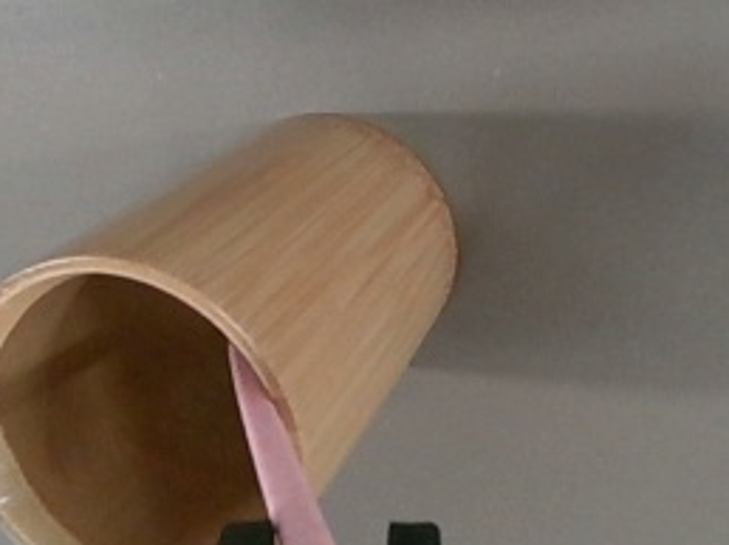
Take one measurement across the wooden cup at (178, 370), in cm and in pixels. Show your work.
Actual size ~ 14.5 cm
Edge pixels: (3, 521), (419, 164)
Size in the image = sqrt((419 - 3)**2 + (521 - 164)**2) = 548 px
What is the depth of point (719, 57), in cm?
29.4
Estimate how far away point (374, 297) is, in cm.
26.1
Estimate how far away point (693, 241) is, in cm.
31.0
